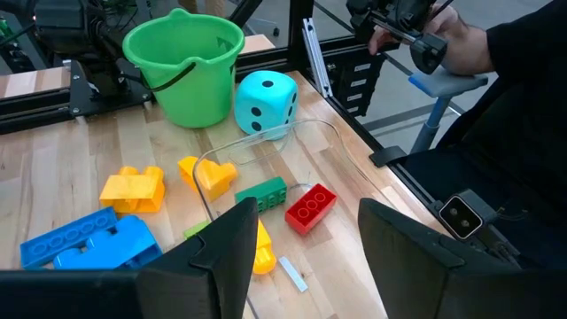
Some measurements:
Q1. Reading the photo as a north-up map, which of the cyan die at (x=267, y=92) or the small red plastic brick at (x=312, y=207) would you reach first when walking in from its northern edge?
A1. The cyan die.

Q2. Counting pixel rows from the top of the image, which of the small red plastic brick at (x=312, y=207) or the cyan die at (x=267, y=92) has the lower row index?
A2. The cyan die.

